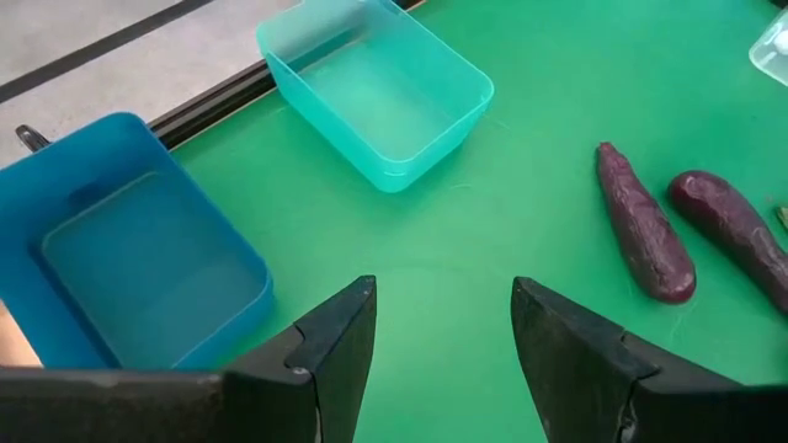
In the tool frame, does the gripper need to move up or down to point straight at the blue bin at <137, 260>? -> down
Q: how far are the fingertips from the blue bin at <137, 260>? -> 284 millimetres
